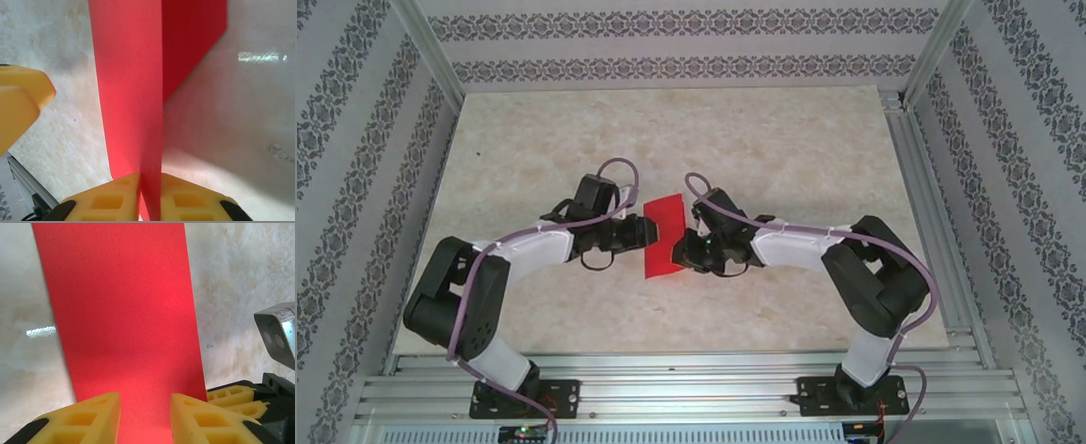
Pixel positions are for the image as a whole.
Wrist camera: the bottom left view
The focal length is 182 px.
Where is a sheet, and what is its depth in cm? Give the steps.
Location: (119, 315)
Edges: (61, 338), (195, 321)
Span in the image = √((195 - 61)² + (338 - 321)²) = 135 px
Actual span ≈ 9.4 cm
Depth = focal length × actual span / span in the image = 182 × 9.4 / 135 = 12.7 cm
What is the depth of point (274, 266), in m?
0.362
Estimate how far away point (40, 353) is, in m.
0.111
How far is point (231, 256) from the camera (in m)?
0.251
